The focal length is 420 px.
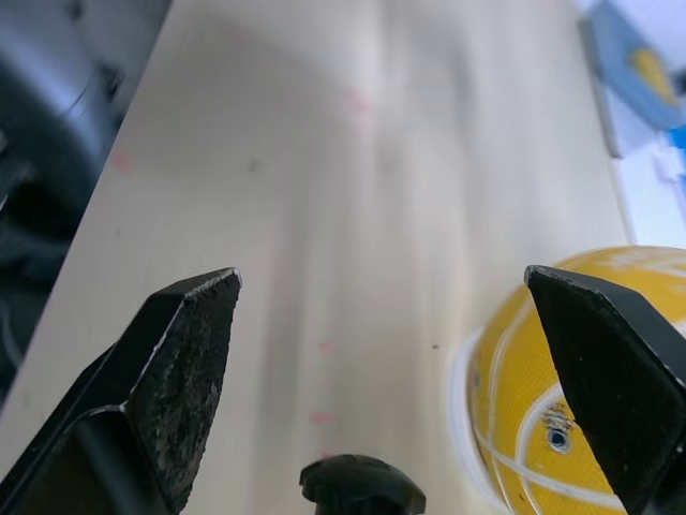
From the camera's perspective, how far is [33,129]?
1.211 ft

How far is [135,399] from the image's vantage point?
57 mm

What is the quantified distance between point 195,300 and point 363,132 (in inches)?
9.63

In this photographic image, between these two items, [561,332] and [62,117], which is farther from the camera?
[62,117]

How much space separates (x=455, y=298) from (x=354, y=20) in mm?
235

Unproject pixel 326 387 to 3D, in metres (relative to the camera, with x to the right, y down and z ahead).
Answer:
(-0.008, 0.071, 0.216)

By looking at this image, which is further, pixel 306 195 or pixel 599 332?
pixel 306 195

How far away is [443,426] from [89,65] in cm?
42.4

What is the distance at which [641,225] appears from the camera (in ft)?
1.674

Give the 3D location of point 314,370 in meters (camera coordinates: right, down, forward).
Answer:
(-0.014, 0.061, 0.215)

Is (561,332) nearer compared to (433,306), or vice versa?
(561,332)

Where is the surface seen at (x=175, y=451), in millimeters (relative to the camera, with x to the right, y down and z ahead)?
(-27, 32, 66)

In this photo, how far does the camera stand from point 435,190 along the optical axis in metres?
0.325

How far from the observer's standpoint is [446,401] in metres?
0.262

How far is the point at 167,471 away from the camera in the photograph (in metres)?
0.064

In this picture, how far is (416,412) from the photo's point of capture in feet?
0.807

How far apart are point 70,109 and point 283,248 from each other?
28.2cm

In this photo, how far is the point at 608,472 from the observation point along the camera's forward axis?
2.83 inches

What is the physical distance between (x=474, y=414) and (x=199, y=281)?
0.188 metres

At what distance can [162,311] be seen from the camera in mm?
69

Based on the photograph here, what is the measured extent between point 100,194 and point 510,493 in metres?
0.233

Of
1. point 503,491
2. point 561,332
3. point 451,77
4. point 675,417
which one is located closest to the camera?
point 675,417

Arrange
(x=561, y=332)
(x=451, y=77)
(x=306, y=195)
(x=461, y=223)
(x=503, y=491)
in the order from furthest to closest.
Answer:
(x=451, y=77)
(x=461, y=223)
(x=306, y=195)
(x=503, y=491)
(x=561, y=332)
